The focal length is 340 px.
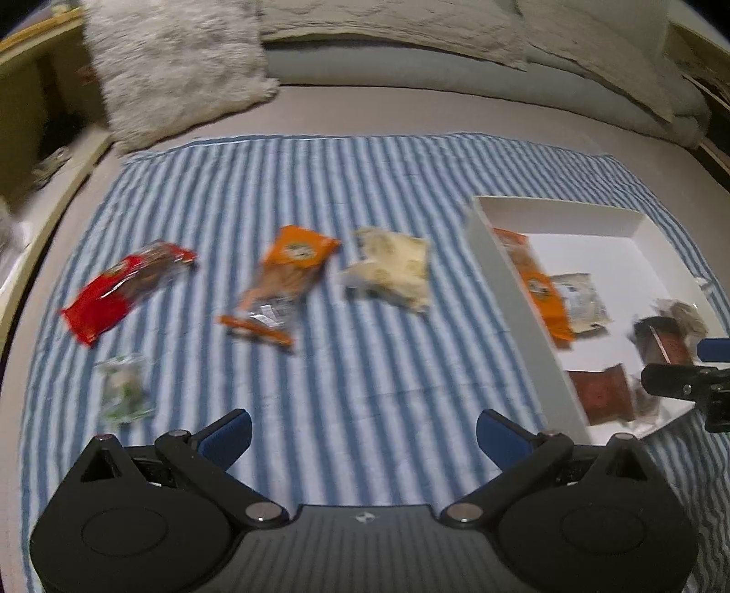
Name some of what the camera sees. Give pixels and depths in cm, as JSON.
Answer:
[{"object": "striped cloth", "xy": [365, 365], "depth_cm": 26.6}, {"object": "cream packet", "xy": [388, 269], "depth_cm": 29.5}, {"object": "red packet", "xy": [122, 292], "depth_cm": 24.6}, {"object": "small greenish wrapper", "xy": [122, 394], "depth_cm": 20.0}]

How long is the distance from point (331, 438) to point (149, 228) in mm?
297

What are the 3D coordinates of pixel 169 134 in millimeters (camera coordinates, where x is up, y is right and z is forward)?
(354, -350, 455)

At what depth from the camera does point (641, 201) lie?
1.468ft

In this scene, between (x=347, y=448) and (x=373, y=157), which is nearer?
(x=347, y=448)

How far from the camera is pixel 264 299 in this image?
26.2cm

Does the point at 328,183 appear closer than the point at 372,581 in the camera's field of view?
No

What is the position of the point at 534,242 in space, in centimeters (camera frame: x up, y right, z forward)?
(11.0, 20.7, 36.5)

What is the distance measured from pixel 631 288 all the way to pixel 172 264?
0.54m

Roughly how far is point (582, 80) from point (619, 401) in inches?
41.19

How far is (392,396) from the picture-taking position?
25.4cm

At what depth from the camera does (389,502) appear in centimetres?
20.5

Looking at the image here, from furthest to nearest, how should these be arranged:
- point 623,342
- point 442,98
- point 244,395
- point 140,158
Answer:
point 442,98, point 140,158, point 623,342, point 244,395

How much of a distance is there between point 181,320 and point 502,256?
0.29 meters

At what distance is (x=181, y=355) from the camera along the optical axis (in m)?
0.25

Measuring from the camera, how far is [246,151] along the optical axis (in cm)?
41.0

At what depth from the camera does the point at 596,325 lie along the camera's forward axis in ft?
0.92

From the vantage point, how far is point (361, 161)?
1.380 ft
